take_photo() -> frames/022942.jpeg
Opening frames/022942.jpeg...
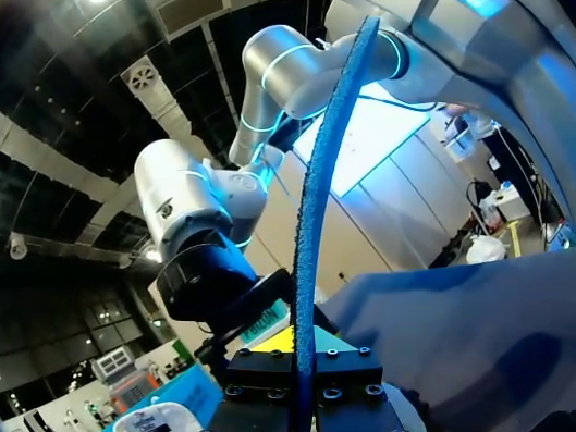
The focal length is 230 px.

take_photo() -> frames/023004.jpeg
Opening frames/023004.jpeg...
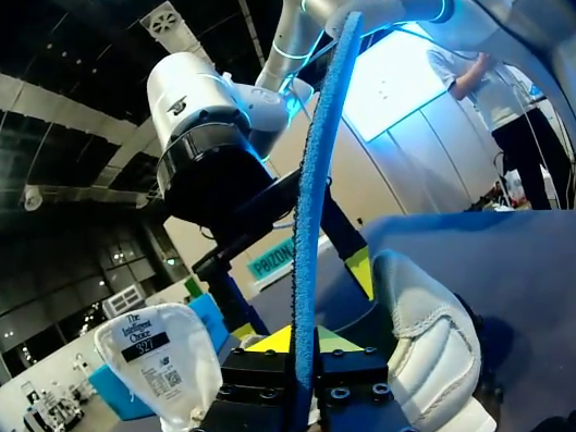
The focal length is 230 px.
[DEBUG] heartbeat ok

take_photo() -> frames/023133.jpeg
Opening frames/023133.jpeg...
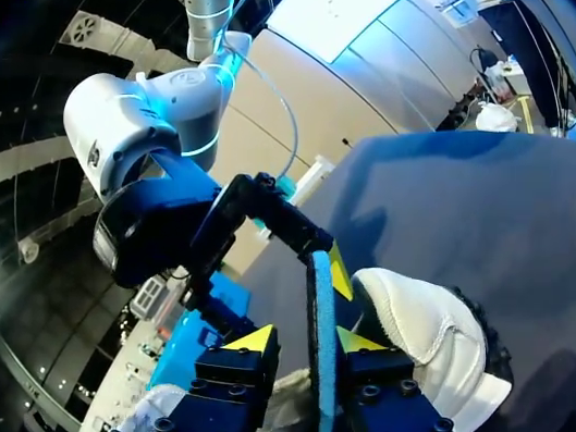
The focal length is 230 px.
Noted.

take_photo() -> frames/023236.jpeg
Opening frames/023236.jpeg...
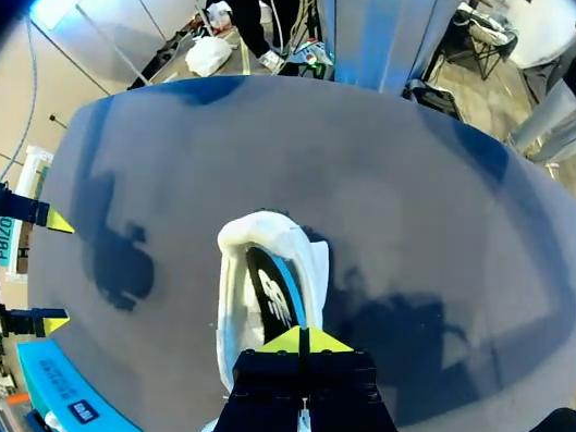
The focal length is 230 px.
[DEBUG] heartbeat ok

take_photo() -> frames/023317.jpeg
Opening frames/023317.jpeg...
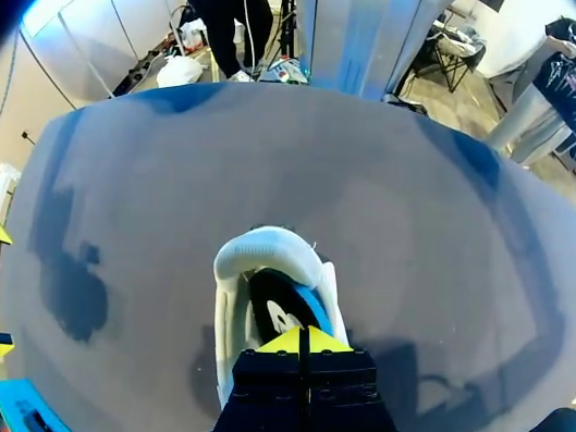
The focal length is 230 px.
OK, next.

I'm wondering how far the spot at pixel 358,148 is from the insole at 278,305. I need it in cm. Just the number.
20

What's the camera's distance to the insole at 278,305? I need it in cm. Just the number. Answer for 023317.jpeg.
11

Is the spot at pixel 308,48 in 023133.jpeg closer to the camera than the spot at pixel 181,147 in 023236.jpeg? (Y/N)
N

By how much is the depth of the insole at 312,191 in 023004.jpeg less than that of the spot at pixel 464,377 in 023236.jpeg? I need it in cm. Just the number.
10

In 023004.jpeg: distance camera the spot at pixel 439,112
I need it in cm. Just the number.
181

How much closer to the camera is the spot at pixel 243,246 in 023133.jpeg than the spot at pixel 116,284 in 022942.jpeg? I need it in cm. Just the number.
348

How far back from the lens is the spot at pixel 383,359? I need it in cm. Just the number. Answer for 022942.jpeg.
26

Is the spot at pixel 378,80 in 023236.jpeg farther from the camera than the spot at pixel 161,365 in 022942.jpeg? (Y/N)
N

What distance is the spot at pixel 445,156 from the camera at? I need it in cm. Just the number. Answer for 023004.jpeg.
186

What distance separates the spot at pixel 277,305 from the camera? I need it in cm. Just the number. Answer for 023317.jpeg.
11

